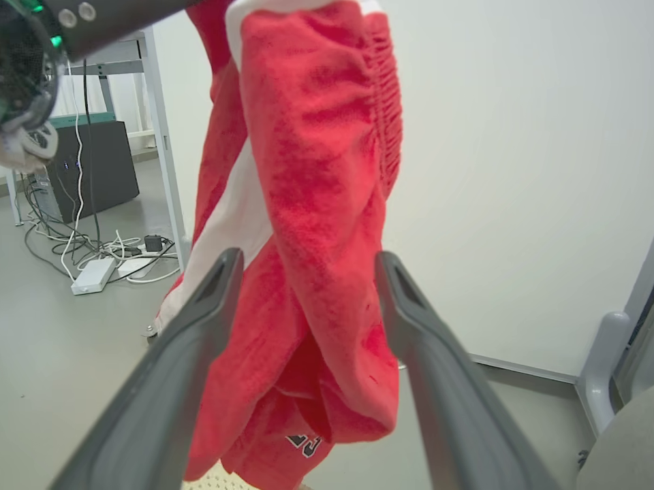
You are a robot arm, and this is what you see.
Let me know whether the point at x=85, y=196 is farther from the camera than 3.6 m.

No

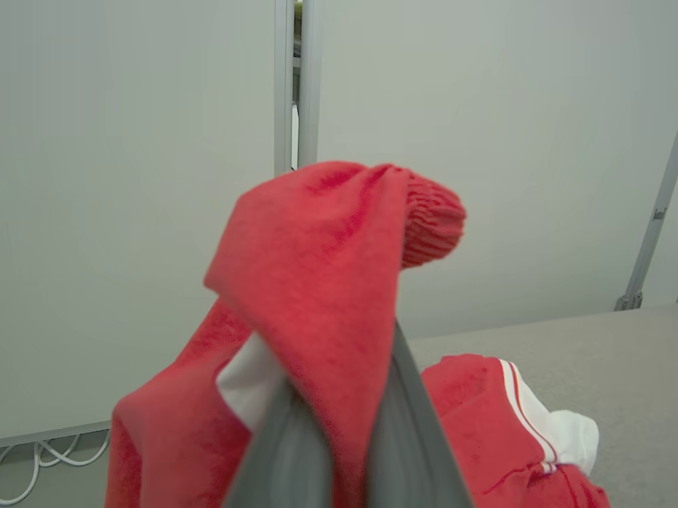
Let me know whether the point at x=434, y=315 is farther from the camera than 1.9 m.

No

